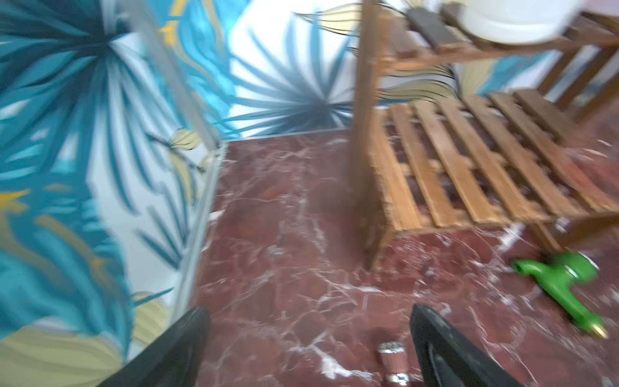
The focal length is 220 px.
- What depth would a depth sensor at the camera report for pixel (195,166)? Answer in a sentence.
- The range from the camera to pixel (195,166) is 53.9 centimetres.
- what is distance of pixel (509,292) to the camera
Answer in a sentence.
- The range from the camera to pixel (509,292) is 32.7 centimetres.
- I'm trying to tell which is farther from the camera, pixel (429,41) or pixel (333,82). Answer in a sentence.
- When pixel (429,41) and pixel (333,82) are compared by camera distance, the farther is pixel (333,82).
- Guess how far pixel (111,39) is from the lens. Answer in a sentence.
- The depth at pixel (111,39) is 33.0 centimetres.
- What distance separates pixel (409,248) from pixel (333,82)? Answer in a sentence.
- The distance from pixel (409,248) to pixel (333,82) is 37.0 centimetres.
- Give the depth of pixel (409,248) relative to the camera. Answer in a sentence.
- The photo places pixel (409,248) at a depth of 37.7 centimetres.
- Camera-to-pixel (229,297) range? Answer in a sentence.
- The photo places pixel (229,297) at a depth of 35.7 centimetres.
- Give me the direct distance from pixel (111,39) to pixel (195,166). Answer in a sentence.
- The 3D distance between pixel (111,39) and pixel (195,166) comes to 26.4 centimetres.
